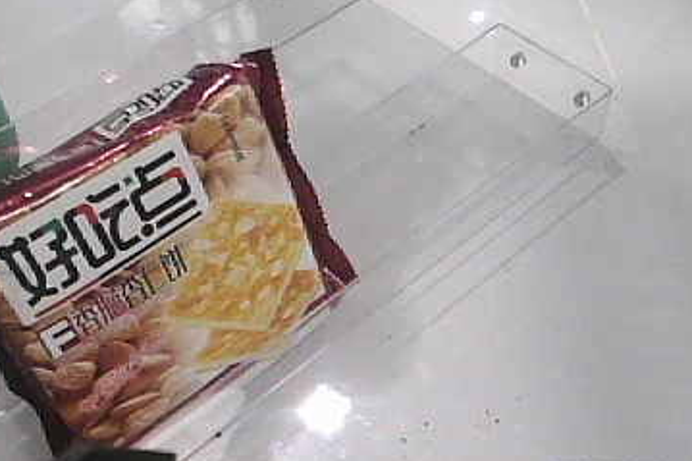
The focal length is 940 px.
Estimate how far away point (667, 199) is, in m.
0.475
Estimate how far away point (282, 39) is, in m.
0.399
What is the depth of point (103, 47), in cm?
55.8
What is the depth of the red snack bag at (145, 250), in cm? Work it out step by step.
Physical size ≈ 11.4 cm
Opposite edges: (77, 135), (222, 379)
Apparent size = sqrt((222 - 77)^2 + (379 - 135)^2) = 284 px
Depth = focal length * physical size / apparent size = 940 * 11.4 / 284 = 37.7 cm
